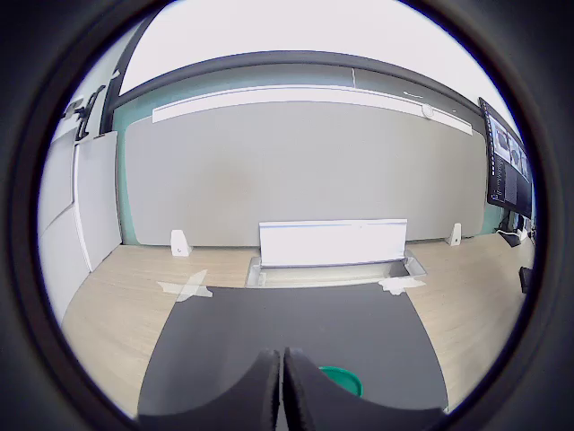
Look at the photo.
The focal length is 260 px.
As seen in the photo, which lies farther from the camera: the green lid at pixel (345, 378) or the point at (440, 321)? Reply in plain English. It's the point at (440, 321).
How far off is the point at (171, 281) from whoever took this picture? [cm] Reply in plain English. 42.9 cm from the camera.
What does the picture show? A fisheye view from a gripper over a wooden desk with a taped-down dark mat, a round green object partly hidden by the gripper, a pale panel behind and a monitor on the right.
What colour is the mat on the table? The mat is dark grey.
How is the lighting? Bright and fairly even.
